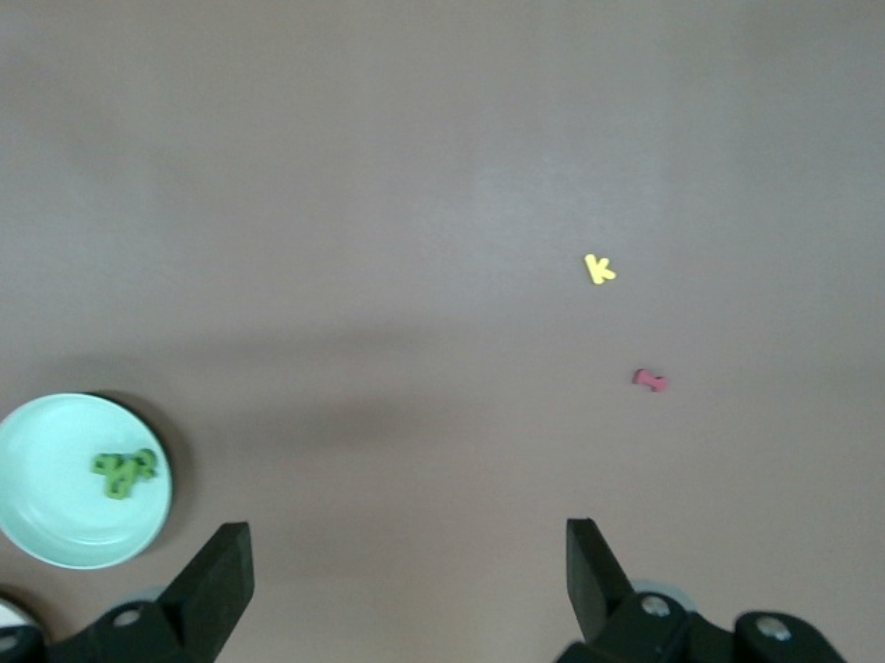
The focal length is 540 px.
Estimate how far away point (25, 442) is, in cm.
58.4
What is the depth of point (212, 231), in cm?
57.1
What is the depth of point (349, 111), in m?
0.556
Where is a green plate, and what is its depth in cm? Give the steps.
Location: (57, 511)
Endpoints: (86, 395), (86, 568)
Apparent size = 568 - 395 = 173 px
Actual size: about 19.4 cm
Depth = focal length * actual size / apparent size = 540 * 19.4 / 173 = 60.6 cm
